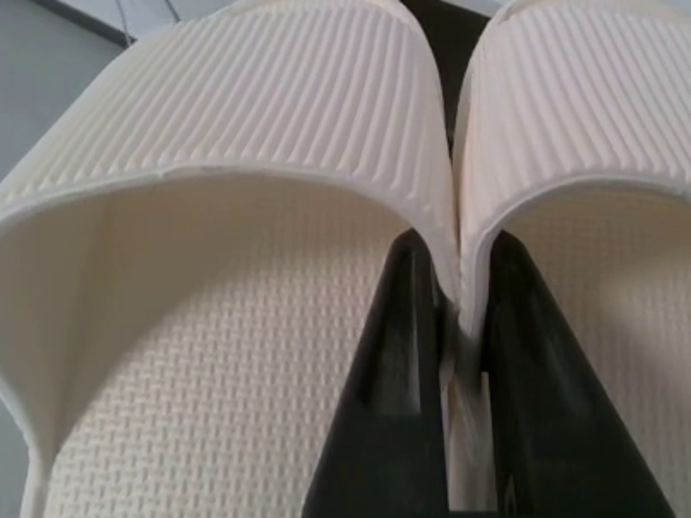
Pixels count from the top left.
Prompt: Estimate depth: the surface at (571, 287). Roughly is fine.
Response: about 17 cm

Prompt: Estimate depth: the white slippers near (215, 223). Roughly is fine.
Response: about 21 cm

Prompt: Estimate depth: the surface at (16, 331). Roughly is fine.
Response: about 18 cm

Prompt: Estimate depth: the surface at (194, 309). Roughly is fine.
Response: about 20 cm

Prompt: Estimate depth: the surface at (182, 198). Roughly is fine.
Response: about 20 cm

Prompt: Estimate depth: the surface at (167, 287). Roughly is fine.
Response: about 21 cm

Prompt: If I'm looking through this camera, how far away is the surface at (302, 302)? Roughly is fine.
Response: about 20 cm

